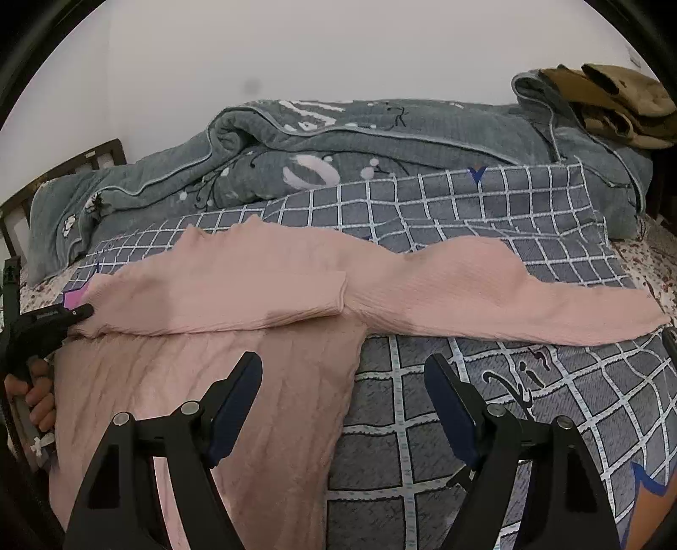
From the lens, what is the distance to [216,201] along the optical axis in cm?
43.4

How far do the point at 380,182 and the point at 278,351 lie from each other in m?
0.296

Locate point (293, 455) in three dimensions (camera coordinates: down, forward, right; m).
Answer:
(0.087, 0.115, -0.026)

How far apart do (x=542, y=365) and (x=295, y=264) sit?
24.4 cm

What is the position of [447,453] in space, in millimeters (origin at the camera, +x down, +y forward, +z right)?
(84, 106, 53)

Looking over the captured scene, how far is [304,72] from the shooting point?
58.3 centimetres

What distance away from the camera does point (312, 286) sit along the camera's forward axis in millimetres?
224

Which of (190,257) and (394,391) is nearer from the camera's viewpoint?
(394,391)

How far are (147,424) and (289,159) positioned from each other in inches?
16.97

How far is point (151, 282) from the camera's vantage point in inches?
10.68

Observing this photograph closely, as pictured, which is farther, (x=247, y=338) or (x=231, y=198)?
(x=231, y=198)

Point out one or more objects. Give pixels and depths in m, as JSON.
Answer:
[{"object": "pink knit sweater", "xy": [289, 395], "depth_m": 0.147}, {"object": "grey checked bedspread", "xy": [429, 455], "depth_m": 0.108}, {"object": "rumpled grey-green quilt", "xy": [360, 144], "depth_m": 0.382}]

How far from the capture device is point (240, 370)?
0.306 feet

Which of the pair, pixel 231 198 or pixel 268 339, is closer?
pixel 268 339

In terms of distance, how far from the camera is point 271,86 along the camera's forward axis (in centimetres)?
62.1

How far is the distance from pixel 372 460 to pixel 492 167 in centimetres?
39.5

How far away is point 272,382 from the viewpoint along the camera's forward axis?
0.510ft

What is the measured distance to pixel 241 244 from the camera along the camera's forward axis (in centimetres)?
31.8
